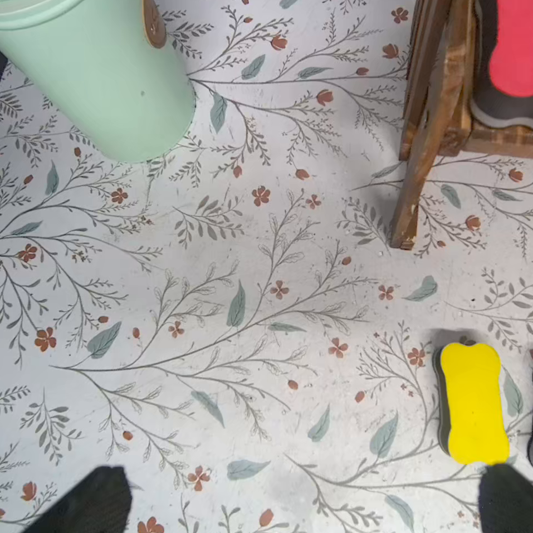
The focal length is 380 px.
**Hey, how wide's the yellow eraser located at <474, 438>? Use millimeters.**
The yellow eraser located at <474, 438>: about 37 millimeters.

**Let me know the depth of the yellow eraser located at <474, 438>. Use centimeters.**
The camera is 24.0 centimeters from the yellow eraser located at <474, 438>.

